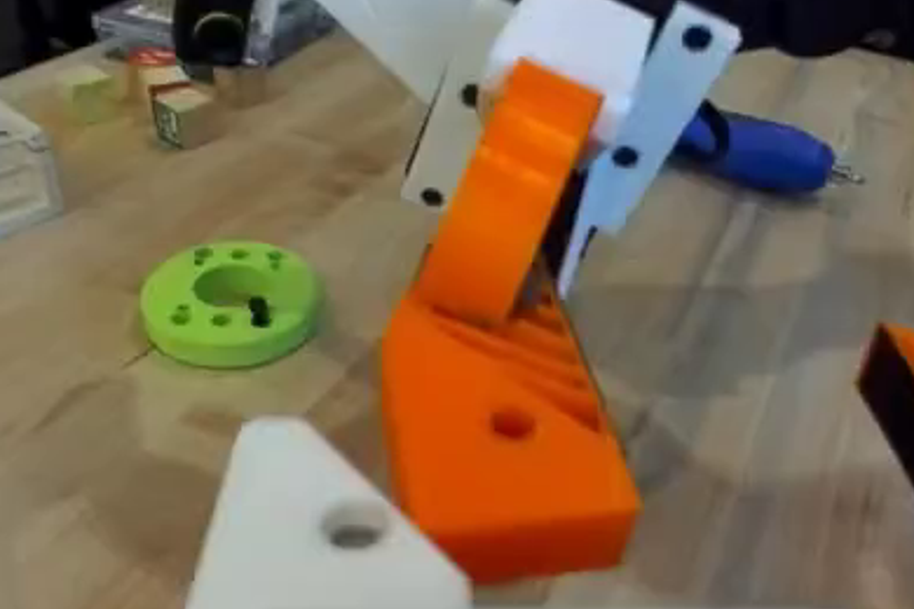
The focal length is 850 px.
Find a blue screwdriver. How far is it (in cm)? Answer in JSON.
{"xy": [748, 148], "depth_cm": 58.3}
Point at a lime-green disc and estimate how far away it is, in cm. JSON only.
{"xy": [233, 289], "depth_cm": 45.6}
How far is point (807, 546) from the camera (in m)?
0.358
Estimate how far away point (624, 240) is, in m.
0.540
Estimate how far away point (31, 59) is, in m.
2.504
